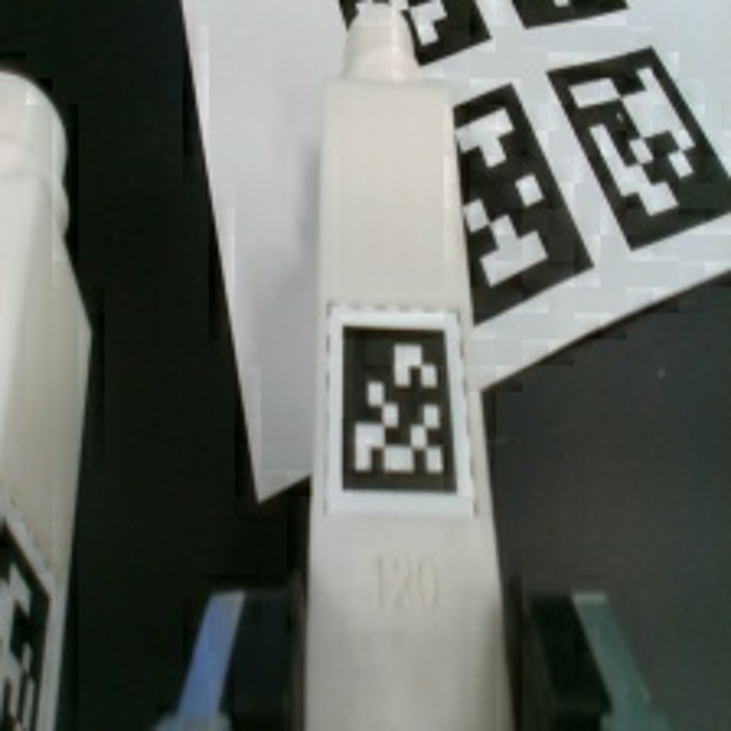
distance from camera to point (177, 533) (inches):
4.4
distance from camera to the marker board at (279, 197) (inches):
5.8
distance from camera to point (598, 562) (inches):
4.6
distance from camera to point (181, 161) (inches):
5.9
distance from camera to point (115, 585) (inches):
4.2
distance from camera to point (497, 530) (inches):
4.7
